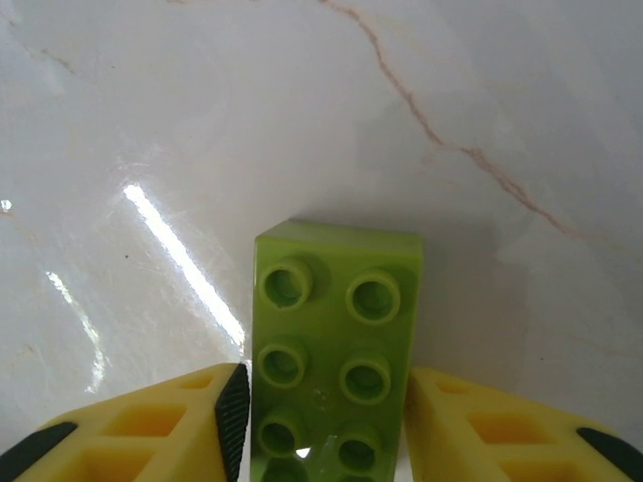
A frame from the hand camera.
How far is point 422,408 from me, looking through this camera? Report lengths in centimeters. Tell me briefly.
Relative to the camera, point 422,408 sits at a depth of 7.7 centimetres.

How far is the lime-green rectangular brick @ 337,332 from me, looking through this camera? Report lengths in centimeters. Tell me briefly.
Relative to the camera, the lime-green rectangular brick @ 337,332 sits at a depth of 7.7 centimetres.

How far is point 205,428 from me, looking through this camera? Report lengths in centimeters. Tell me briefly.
Relative to the camera, point 205,428 sits at a depth of 6.4 centimetres.

